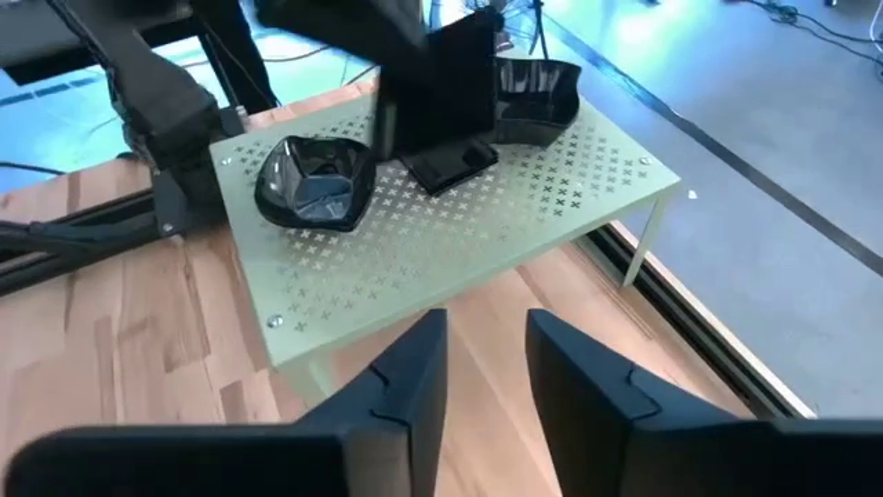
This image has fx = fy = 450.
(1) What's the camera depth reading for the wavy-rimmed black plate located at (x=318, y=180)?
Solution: 0.327 m
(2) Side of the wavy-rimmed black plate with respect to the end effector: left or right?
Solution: left
